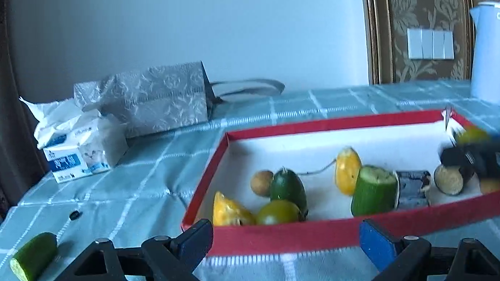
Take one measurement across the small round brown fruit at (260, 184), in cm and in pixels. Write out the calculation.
Physical size ≈ 2.4 cm
Opposite edges: (258, 195), (263, 170)
Size in the image = √((263 - 258)² + (195 - 170)²) = 25 px
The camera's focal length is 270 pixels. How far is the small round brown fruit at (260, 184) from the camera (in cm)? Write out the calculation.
Distance from the camera = focal length × physical size / size in the image = 270 × 2.4 / 25 = 25.9 cm
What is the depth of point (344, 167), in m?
0.23
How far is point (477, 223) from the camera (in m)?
0.19
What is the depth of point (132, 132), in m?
0.45
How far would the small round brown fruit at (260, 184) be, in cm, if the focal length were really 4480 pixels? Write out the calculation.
Distance from the camera = focal length × physical size / size in the image = 4480 × 2.4 / 25 = 430.1 cm
